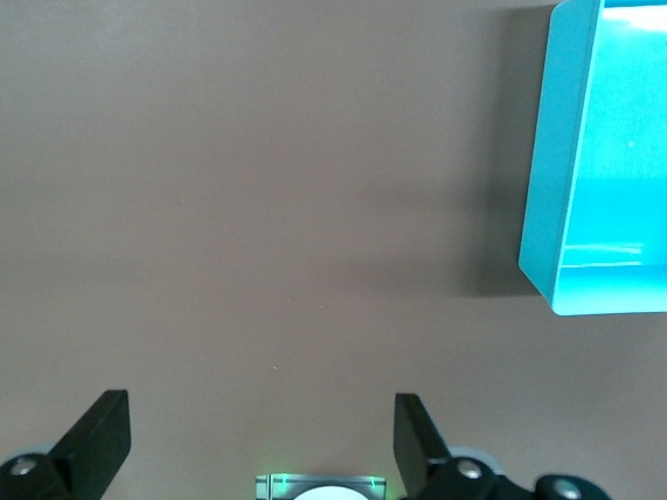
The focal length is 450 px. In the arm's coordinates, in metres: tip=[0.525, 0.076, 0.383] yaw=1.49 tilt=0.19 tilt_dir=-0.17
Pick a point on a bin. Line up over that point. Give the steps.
Bin: pixel (562, 191)
Where the gripper would land: (288, 191)
Offset right in the image ≈ 0.279 m
Offset up in the image ≈ 0.015 m
Image right, in the arm's axes = (cos(yaw), sin(yaw)) = (cos(1.49), sin(1.49)) = (0.081, 0.997)
Image up, in the arm's axes = (-sin(yaw), cos(yaw)) = (-0.997, 0.081)
Move = offset right × image right + offset up × image up = 0.279 × (0.081, 0.997) + 0.015 × (-0.997, 0.081) = (0.008, 0.279) m
New position = tip + move = (0.525, 0.076) + (0.008, 0.279) = (0.533, 0.355) m
Length of the move = √(0.008² + 0.279²) = 0.279 m
Lined up before moving (within 0.02 m)? 0.279 ≥ 0.02, so no
